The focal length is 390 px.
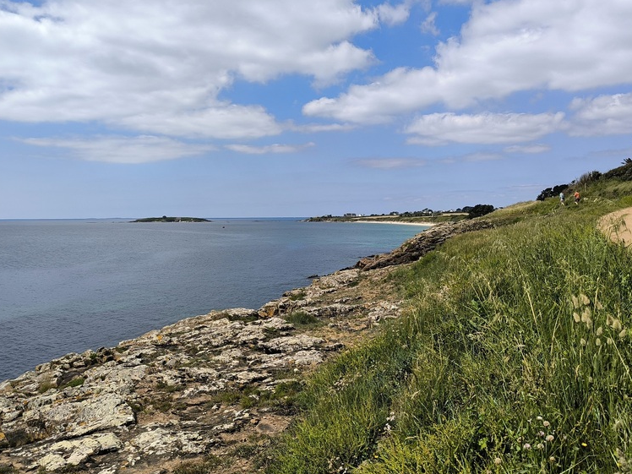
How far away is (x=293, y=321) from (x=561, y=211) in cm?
2129

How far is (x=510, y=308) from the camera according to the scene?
18.1 feet

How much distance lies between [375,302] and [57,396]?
41.1ft

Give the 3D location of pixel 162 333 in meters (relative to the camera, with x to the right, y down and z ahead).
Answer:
(-7.43, 4.70, 19.08)

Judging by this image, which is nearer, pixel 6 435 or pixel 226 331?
pixel 6 435

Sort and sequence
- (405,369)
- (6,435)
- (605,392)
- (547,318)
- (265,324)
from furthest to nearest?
(265,324) > (6,435) > (405,369) > (547,318) > (605,392)

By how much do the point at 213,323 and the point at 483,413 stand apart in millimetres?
16200

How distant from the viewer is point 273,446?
7094mm

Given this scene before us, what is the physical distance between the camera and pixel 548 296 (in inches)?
214

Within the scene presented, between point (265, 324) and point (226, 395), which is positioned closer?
point (226, 395)

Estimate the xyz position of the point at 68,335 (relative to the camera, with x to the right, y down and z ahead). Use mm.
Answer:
(-16033, 6376, 25452)

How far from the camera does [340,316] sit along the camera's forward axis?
687 inches

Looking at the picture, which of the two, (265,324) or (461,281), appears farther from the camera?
(265,324)

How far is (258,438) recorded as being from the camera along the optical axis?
7807 mm

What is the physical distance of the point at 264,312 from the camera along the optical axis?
1972cm

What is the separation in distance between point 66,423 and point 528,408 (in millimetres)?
10876

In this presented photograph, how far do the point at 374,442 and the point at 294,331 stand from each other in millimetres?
10731

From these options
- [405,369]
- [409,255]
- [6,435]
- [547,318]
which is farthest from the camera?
[409,255]

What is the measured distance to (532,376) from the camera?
12.8ft

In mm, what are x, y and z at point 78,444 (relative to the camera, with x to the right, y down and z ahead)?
(-5099, 4450, 8424)

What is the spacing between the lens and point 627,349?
366 cm

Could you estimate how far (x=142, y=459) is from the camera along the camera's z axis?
7.57 metres

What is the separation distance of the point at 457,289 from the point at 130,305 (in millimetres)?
30537
